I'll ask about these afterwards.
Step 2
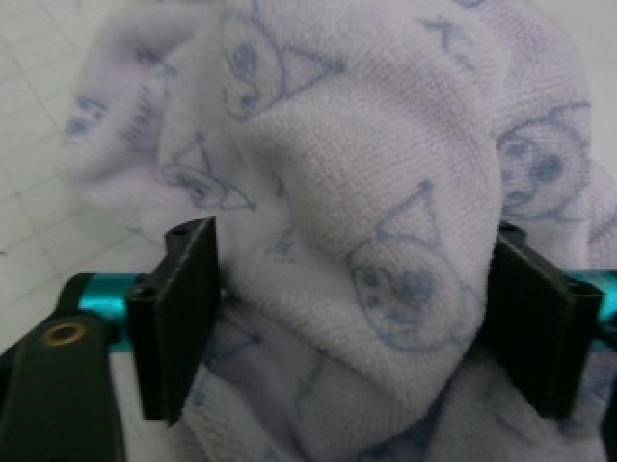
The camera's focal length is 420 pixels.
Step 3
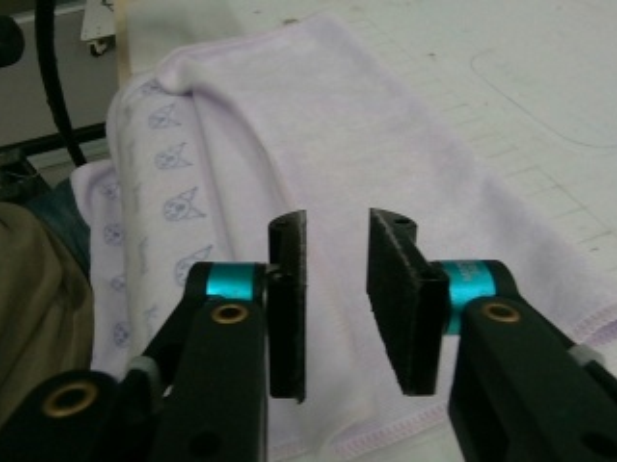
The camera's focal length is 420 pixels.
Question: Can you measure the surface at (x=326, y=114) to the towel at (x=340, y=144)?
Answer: Approx. 4.0 cm

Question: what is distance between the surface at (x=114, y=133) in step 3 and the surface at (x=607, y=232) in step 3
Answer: Approx. 35.1 cm

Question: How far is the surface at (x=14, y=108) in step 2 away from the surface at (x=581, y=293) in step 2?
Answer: Approx. 19.1 cm

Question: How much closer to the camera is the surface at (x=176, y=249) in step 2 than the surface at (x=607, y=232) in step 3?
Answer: 13.8 cm

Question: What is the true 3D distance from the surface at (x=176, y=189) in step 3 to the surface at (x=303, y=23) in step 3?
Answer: Approx. 24.9 cm

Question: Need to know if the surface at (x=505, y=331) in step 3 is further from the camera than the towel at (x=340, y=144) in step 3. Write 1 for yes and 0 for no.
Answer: 0

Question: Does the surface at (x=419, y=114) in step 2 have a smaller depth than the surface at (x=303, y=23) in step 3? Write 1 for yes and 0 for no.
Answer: 1

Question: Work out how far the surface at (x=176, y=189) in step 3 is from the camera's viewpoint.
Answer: Approx. 27.2 cm

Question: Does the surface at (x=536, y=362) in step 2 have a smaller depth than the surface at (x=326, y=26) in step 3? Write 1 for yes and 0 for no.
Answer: 1

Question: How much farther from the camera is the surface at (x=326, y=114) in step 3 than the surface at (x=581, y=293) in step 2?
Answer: 24.4 cm

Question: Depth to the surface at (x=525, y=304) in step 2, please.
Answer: Approx. 8.0 cm

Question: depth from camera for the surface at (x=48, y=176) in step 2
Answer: Approx. 14.4 cm

